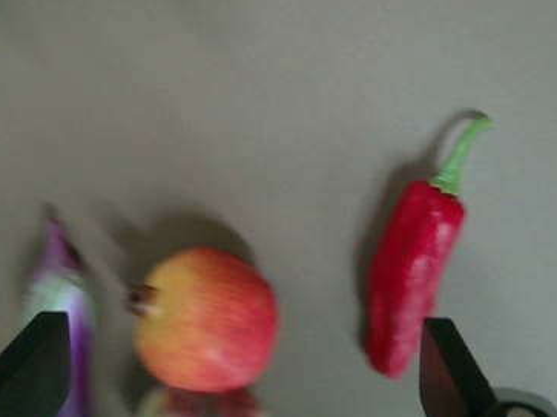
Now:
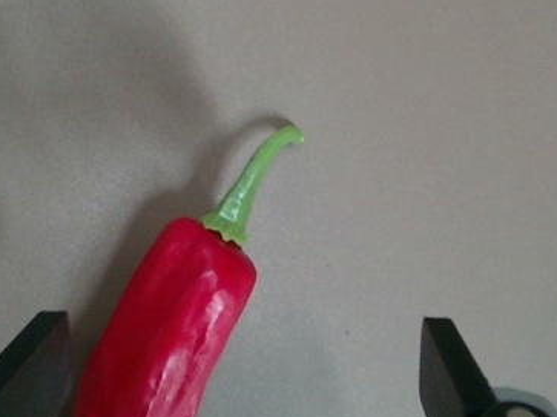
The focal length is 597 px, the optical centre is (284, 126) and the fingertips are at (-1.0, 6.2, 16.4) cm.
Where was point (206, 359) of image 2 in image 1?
[438, 260]
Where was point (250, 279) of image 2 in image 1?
[462, 215]
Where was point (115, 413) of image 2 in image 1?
[391, 289]
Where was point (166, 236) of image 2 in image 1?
[409, 192]
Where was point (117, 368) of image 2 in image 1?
[388, 265]
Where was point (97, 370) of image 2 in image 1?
[378, 266]
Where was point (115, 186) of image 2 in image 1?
[375, 164]
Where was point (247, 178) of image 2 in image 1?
[456, 154]
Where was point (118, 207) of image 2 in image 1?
[379, 175]
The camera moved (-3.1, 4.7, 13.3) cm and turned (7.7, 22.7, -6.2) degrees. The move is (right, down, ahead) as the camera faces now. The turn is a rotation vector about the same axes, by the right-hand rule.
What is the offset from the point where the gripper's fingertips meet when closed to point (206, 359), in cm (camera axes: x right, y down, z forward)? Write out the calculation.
In image 1: (438, 260)
Lens distortion: small, but there's too little parallax to triangulate reliably
Depth by eye: about 18.7 cm
Right of the camera = (x - centre x) * depth / focal length = (206 - 284) * 18.7 / 597 = -2.4 cm
Down from the camera = (y - centre y) * depth / focal length = (359 - 126) * 18.7 / 597 = 7.3 cm
Offset = (right, down, depth) - fingertips = (-2.4, 7.3, 18.7) - (-1.0, 6.2, 16.4) = (-1.4, 1.1, 2.3) cm
Between the fingers? no
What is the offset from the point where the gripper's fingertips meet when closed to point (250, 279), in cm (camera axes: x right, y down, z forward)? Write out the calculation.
In image 1: (462, 215)
Lens distortion: small
Corrected for the turn = (462, 215) rotated by (-7.7, -22.7, 6.2) degrees = (207, 302)
Parallax in x = 207 - 250 = -43 px
Pixels from centre = 207 - 284 = -77 px
Depth = (focal length * move right - pixels from centre * move ahead) / parallax = (597 * (-3.1) - (-77) * 13.3) / (-43) = (-1850.7 - (-1024.1)) / (-43) = -826.6 / (-43) = 19.2 cm
Right of the camera = (x - centre x) * depth / focal length = (250 - 284) * 19.2 / 597 = -1.1 cm
Down from the camera = (y - centre y) * depth / focal length = (279 - 126) * 19.2 / 597 = 4.9 cm
Offset = (right, down, depth) - fingertips = (-1.1, 4.9, 19.2) - (-1.0, 6.2, 16.4) = (-0.1, -1.3, 2.8) cm
Between the fingers? no
